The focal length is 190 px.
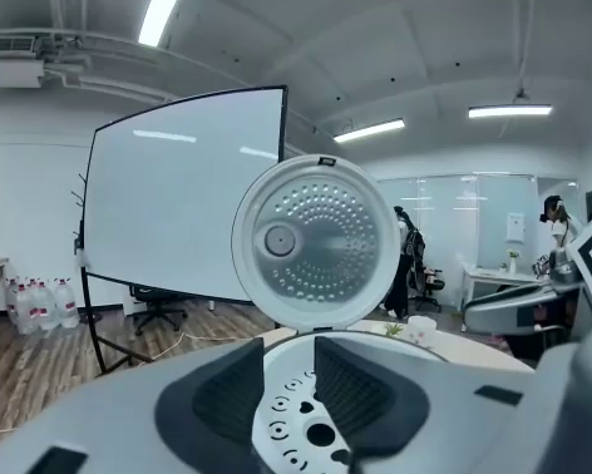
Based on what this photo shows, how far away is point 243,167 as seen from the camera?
26.64 inches

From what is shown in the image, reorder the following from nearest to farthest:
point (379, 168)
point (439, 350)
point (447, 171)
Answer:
point (439, 350), point (447, 171), point (379, 168)

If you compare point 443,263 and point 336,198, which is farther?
point 443,263

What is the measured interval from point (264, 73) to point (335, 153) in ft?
8.337

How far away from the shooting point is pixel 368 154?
4.041 meters

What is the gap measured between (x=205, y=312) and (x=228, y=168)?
2.193 m

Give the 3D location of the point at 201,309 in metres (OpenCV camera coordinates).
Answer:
(-1.295, 0.988, 2.306)

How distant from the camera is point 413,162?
3405 millimetres

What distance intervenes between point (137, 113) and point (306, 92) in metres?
3.321

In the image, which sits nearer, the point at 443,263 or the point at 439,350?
the point at 439,350

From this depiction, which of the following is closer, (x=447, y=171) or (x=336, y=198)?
(x=336, y=198)

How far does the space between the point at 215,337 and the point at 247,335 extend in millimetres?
341

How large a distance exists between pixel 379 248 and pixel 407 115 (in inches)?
169.35

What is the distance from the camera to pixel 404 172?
3528 millimetres

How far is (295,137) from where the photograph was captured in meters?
3.897

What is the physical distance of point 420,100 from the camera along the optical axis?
266.2 centimetres

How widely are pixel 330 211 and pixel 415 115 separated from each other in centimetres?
435.1

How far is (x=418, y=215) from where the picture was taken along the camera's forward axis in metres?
3.344

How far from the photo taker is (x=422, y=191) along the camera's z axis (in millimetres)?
3297

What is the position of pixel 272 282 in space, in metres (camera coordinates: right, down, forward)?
(-0.033, 0.065, 0.260)

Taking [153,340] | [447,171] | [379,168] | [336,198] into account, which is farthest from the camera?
[379,168]

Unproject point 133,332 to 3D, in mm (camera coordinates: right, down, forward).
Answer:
(-1696, 999, 1447)

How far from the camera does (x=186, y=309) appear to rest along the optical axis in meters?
2.248
